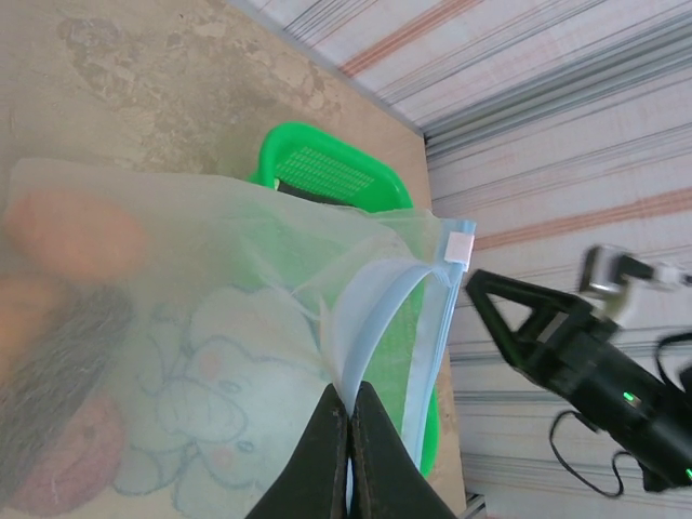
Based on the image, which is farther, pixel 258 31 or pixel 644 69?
pixel 644 69

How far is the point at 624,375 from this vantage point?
0.298 meters

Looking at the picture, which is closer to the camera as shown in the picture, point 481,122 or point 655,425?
point 655,425

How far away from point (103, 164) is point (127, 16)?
15.8cm

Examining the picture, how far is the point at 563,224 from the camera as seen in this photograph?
759 millimetres

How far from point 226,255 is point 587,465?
0.695 m

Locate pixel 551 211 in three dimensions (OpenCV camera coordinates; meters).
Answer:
(0.388, -0.084, 0.773)

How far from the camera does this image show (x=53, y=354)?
0.286m

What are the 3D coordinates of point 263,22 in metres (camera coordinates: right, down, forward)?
(-0.107, -0.321, 0.573)

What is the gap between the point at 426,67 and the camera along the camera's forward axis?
2.376 feet

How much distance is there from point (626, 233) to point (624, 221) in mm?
21

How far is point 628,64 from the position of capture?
2.322ft

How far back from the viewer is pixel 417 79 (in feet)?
2.479

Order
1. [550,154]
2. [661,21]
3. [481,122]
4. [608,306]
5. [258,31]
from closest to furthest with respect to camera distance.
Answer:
1. [608,306]
2. [258,31]
3. [661,21]
4. [550,154]
5. [481,122]

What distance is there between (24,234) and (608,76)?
86.6 centimetres

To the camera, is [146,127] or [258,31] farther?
[258,31]

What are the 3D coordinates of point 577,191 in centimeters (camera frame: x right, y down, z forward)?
(42.4, -11.6, 75.0)

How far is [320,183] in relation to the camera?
510 mm

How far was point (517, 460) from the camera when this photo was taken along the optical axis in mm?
754

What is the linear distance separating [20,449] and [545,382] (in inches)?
13.73

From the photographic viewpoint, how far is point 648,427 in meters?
0.292

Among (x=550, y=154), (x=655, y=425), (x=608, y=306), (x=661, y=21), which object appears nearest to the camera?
(x=655, y=425)

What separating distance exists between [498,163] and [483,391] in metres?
0.451
